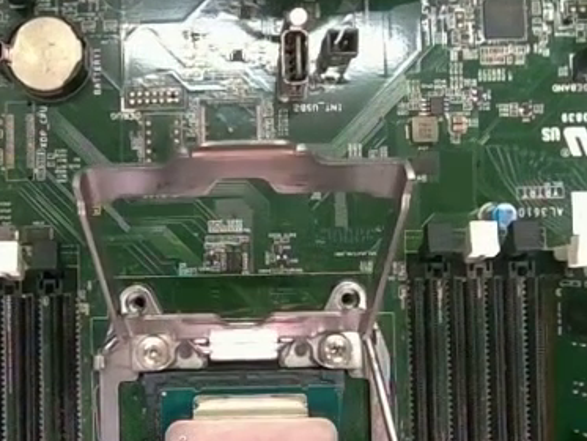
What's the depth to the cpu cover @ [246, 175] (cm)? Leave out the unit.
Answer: 16.7
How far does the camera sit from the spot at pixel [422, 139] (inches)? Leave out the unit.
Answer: 6.7
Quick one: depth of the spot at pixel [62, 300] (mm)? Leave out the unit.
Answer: 158
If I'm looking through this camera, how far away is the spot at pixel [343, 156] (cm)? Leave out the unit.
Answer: 17.0
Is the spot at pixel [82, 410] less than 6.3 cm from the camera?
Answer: no
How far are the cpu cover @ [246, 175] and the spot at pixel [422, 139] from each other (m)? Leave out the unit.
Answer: 0.047
